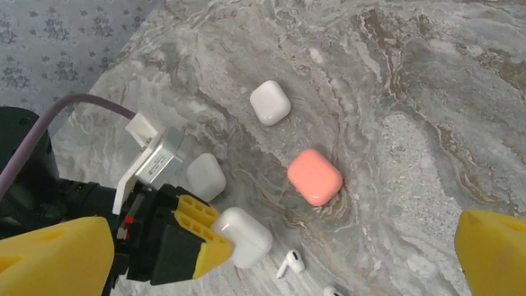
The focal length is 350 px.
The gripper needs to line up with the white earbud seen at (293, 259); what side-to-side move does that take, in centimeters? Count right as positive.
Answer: 1.3
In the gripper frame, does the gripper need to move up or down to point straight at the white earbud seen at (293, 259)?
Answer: down
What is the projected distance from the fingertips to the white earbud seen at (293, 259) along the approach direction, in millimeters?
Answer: 170
